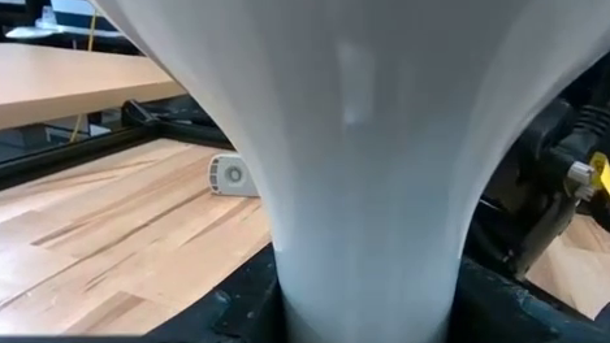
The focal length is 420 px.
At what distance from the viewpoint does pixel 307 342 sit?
75mm

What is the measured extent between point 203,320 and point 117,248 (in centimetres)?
21.2

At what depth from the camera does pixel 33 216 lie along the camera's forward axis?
282mm

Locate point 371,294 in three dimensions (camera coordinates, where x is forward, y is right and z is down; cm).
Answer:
(6.7, 1.1, 2.0)

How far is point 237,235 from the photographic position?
276 millimetres

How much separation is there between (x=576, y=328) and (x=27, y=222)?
12.16 inches

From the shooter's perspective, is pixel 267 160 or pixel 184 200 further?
pixel 184 200

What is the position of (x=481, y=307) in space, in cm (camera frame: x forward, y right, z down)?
(6.8, 2.9, 2.2)

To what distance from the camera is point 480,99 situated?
5.4 cm

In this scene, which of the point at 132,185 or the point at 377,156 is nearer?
the point at 377,156

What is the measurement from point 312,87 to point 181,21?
1.8 cm

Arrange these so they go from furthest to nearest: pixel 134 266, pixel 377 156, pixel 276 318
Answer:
pixel 134 266 → pixel 276 318 → pixel 377 156

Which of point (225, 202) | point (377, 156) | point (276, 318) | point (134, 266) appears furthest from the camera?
point (225, 202)

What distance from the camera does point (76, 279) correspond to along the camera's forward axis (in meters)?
0.22

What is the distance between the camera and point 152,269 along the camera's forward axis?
0.23 m

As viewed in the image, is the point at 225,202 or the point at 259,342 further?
the point at 225,202

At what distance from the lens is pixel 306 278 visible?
70 mm

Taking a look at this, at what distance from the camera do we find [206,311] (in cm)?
6.6

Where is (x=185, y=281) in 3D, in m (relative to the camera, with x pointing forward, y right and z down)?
(0.225, -0.064, 0.059)

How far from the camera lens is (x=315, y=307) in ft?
0.23

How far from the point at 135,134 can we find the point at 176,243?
23.6 centimetres

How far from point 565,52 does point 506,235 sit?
146 mm

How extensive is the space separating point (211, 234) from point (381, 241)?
22.4cm
